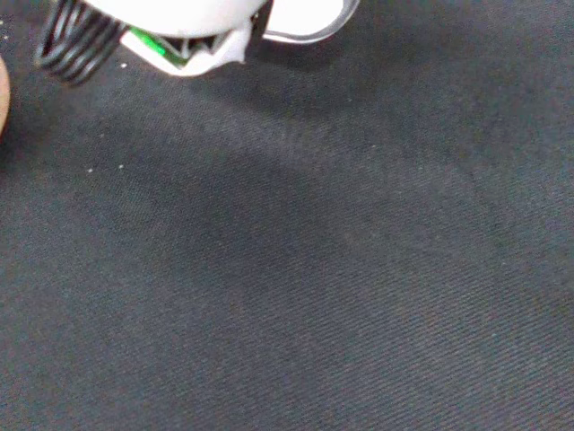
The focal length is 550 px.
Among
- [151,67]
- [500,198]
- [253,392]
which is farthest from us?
[151,67]

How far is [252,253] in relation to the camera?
0.12 m

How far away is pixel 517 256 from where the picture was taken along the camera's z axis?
0.12m

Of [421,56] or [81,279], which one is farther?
[421,56]

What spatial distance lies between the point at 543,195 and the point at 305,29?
0.240ft

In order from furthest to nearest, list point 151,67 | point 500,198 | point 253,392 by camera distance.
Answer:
point 151,67
point 500,198
point 253,392

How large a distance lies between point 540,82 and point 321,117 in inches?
2.31

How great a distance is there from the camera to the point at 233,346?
11.2cm

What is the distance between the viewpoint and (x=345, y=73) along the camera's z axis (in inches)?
5.80

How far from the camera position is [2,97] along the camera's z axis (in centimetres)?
14.0

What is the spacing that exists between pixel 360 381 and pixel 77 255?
67 millimetres

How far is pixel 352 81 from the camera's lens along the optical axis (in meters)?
0.15

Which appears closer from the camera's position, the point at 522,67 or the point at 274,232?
the point at 274,232

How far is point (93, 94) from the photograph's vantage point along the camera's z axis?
0.474 feet

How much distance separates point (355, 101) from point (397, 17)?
0.110 feet

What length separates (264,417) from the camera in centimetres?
10.6

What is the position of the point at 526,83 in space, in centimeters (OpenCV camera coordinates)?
(6.2, -3.5, 14.5)

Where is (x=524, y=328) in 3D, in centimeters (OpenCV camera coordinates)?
(4.8, 2.3, 11.3)

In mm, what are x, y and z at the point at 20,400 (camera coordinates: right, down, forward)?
(-52, 36, 107)

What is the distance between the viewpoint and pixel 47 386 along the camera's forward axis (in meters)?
0.11

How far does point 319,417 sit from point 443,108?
3.26 inches

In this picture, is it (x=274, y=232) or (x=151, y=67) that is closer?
(x=274, y=232)

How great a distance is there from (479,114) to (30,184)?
112 mm
